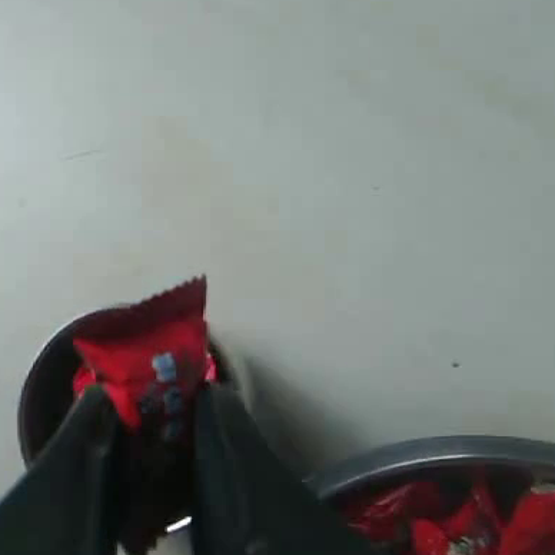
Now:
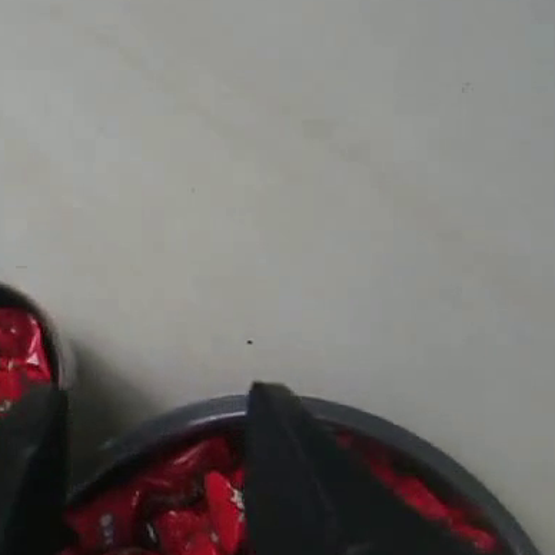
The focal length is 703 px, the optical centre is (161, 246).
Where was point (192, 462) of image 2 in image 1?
[395, 506]
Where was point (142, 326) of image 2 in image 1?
[330, 345]
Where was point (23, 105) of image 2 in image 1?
[192, 106]
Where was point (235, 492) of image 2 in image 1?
[450, 546]
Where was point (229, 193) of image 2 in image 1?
[429, 190]
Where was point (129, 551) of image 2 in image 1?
out of view
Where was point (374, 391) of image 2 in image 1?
out of view
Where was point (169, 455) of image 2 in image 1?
[370, 497]
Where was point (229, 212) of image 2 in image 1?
[429, 212]
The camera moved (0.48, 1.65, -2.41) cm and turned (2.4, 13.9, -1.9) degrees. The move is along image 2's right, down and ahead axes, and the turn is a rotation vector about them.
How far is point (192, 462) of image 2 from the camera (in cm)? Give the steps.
Same point in image 1: (395, 506)
Lens distortion: small
Without the rotation = (395, 506) rotated by (-2.4, -13.9, 1.9) degrees = (210, 531)
Shift in y = 531 - 462 = 69 px
Pixels from centre = 531 - 246 = 285 px
Depth = (focal length * move down - pixels from centre * move ahead) / shift = (703 * 1.65 - 285 * (-2.41)) / 69 = (1159.95 - (-686.85)) / 69 = 1846.8 / 69 = 26.8 cm
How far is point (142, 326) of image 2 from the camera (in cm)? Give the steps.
Same point in image 1: (330, 345)
Lens distortion: small
Without the rotation = (330, 345) rotated by (-2.4, -13.9, 1.9) degrees = (153, 375)
Shift in y = 375 - 326 = 49 px
Pixels from centre = 375 - 246 = 129 px
Depth = (focal length * move down - pixels from centre * move ahead) / shift = (703 * 1.65 - 129 * (-2.41)) / 49 = (1159.95 - (-310.89)) / 49 = 1470.84 / 49 = 30.0 cm
